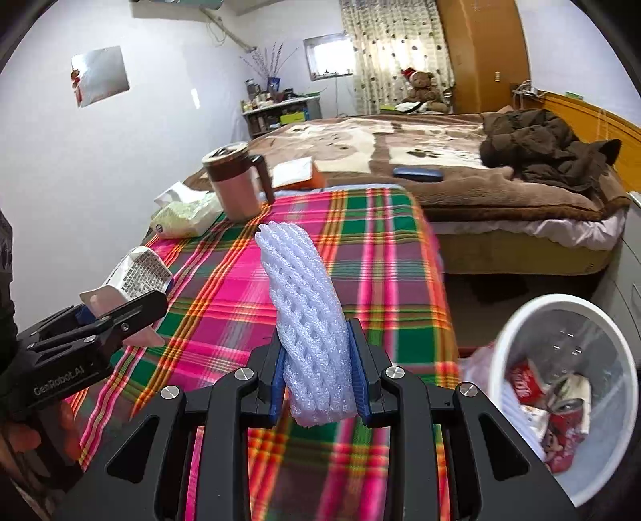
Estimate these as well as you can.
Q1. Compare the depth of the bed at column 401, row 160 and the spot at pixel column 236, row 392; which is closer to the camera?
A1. The spot at pixel column 236, row 392.

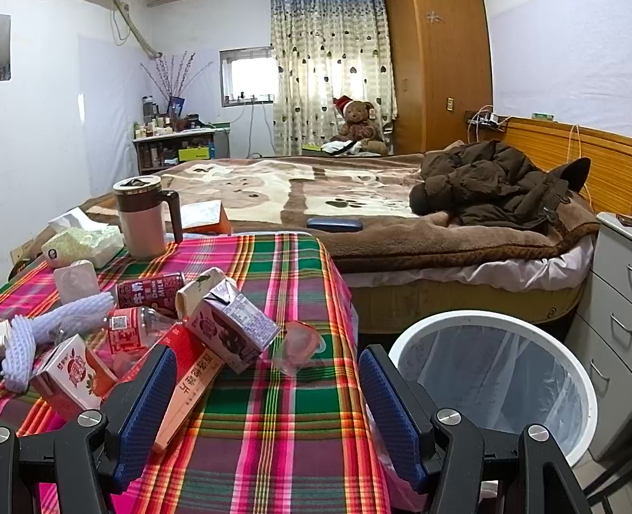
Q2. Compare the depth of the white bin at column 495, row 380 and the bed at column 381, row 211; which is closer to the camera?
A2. The white bin.

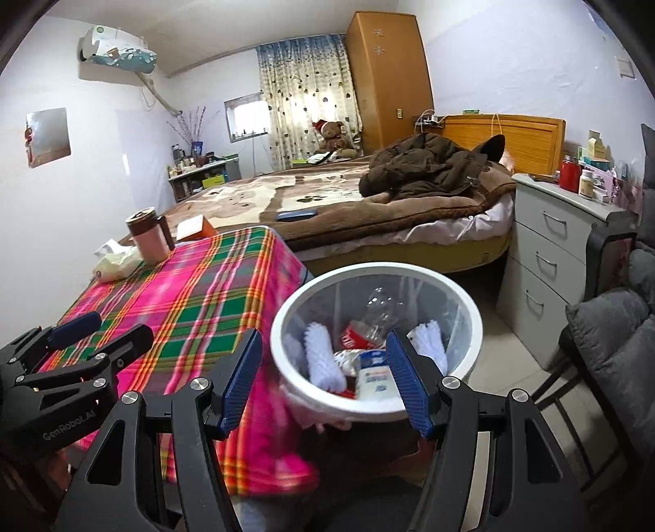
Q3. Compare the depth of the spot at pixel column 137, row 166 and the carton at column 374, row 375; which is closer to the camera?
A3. The carton at column 374, row 375.

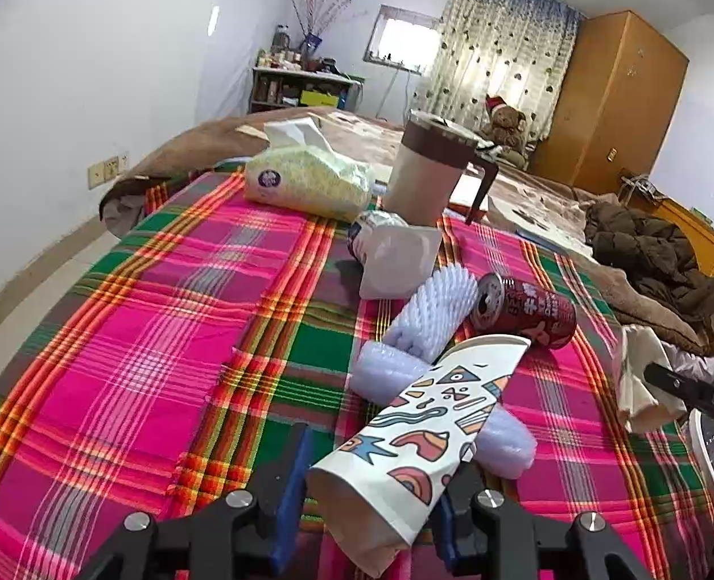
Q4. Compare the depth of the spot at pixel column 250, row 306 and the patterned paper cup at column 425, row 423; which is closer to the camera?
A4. The patterned paper cup at column 425, row 423.

